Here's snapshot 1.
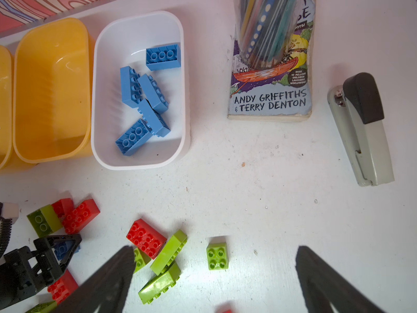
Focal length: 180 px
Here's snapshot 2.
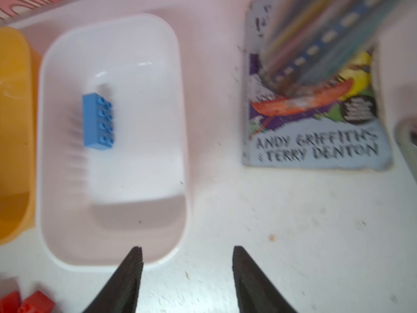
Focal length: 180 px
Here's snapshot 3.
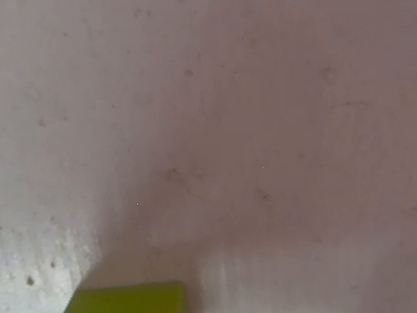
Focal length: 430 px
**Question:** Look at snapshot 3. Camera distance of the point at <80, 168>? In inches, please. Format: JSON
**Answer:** {"estimate_in": 4.2}

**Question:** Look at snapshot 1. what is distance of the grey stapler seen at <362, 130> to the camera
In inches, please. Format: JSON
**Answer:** {"estimate_in": 9.2}

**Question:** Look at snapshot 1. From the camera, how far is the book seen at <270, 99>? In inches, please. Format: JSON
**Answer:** {"estimate_in": 11.1}

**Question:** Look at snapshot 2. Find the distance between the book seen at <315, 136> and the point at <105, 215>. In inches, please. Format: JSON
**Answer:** {"estimate_in": 10.5}

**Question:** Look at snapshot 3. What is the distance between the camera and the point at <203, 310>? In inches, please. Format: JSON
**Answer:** {"estimate_in": 4.6}

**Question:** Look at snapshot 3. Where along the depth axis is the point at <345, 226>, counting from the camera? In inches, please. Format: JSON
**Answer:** {"estimate_in": 4.4}

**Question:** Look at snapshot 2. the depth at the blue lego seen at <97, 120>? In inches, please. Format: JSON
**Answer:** {"estimate_in": 8.0}

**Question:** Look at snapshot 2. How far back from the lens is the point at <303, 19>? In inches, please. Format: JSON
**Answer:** {"estimate_in": 5.4}

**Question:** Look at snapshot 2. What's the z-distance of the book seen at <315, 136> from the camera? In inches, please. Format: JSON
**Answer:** {"estimate_in": 8.0}

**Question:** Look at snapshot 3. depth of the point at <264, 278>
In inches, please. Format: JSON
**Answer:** {"estimate_in": 4.5}

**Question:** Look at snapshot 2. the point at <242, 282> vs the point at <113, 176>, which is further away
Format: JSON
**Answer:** {"estimate": "point at <113, 176>"}

